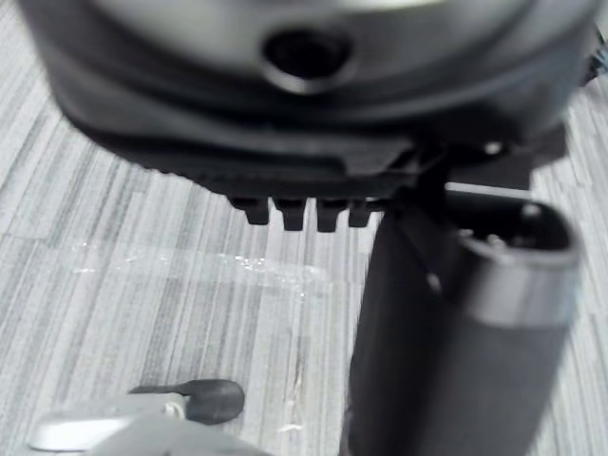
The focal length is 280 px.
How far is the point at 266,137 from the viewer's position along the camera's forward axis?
0.143 feet

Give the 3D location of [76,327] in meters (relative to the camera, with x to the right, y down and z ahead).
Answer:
(-0.424, 0.145, 0.500)

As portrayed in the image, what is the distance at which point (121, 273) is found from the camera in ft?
1.76

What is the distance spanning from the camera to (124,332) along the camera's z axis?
516 millimetres

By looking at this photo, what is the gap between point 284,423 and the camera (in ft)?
1.78

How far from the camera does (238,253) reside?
594 millimetres

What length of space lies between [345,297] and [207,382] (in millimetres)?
313

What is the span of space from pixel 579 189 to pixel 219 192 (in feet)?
4.17

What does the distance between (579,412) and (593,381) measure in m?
0.11

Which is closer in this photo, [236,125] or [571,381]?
[236,125]

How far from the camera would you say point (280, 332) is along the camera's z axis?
0.58 m

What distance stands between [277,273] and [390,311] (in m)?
0.56

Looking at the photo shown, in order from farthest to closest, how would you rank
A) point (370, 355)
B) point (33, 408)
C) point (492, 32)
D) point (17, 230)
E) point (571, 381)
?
1. point (571, 381)
2. point (17, 230)
3. point (33, 408)
4. point (370, 355)
5. point (492, 32)

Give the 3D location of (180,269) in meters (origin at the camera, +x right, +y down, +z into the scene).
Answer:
(-0.268, 0.048, 0.560)

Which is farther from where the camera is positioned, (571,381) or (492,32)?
(571,381)

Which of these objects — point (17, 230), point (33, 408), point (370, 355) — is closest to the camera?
point (370, 355)

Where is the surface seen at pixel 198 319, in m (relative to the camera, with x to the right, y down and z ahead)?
(-0.229, 0.144, 0.547)

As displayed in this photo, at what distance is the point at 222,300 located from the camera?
0.56 m

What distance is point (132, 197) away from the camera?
571 millimetres

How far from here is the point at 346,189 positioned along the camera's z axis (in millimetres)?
56

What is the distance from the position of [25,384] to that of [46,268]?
19.5 cm

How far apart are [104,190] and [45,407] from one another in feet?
1.28

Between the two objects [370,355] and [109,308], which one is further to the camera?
[109,308]
